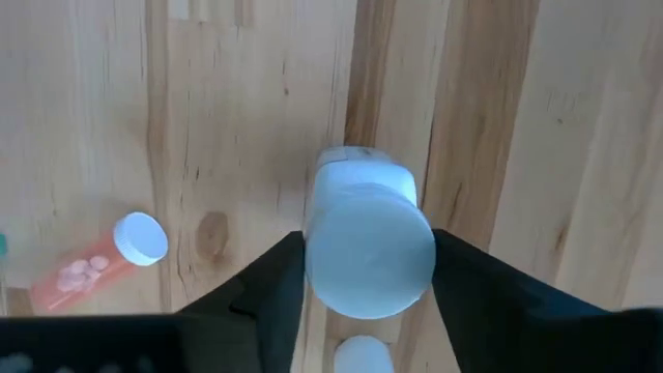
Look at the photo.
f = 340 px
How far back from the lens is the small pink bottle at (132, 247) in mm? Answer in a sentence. In this image, the depth of the small pink bottle at (132, 247) is roughly 152 millimeters.
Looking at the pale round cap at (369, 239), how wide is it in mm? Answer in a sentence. The breadth of the pale round cap at (369, 239) is about 37 millimeters.
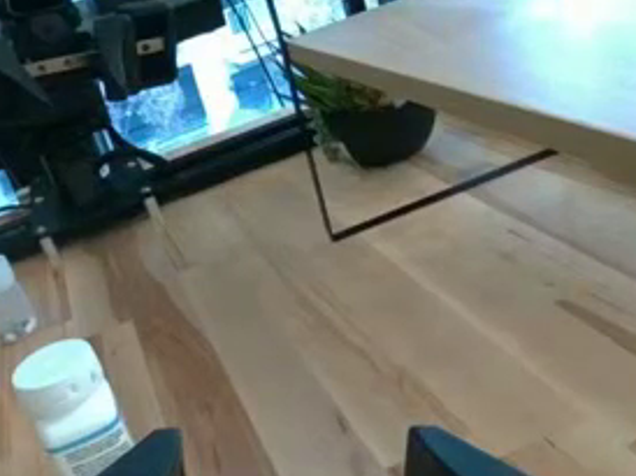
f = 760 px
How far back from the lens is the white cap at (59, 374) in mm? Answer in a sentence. In this image, the depth of the white cap at (59, 374) is roughly 336 millimeters.
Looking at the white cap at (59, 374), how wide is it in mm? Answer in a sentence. The breadth of the white cap at (59, 374) is about 41 millimeters.
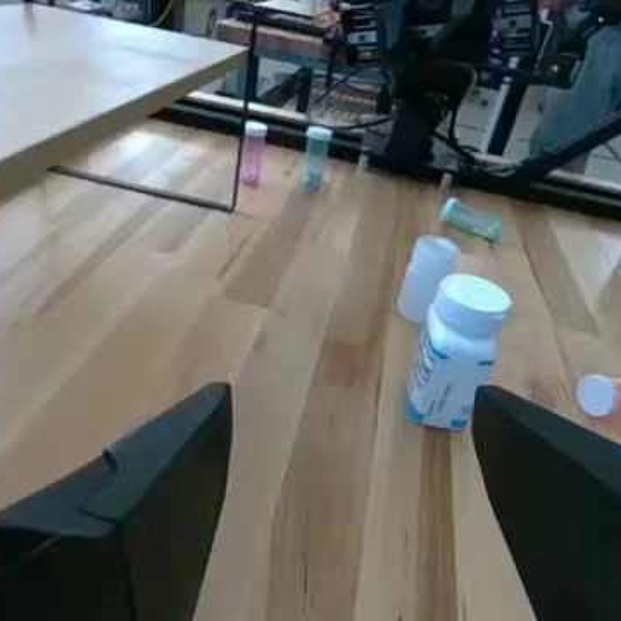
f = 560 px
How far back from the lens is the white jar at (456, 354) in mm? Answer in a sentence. In this image, the depth of the white jar at (456, 354) is roughly 301 millimeters.
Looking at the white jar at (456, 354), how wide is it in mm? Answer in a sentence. The breadth of the white jar at (456, 354) is about 40 millimeters.
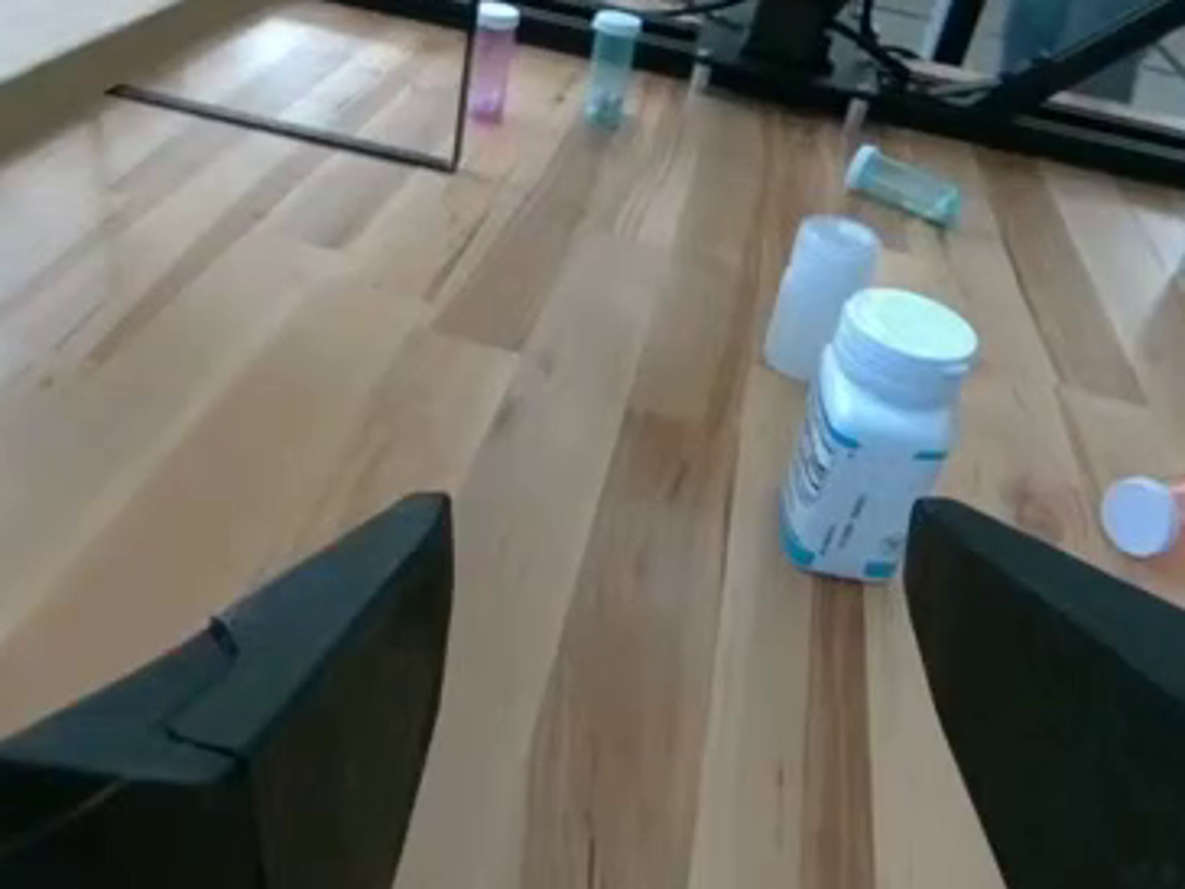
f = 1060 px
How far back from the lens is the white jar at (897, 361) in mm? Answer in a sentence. In this image, the depth of the white jar at (897, 361) is roughly 293 millimeters.
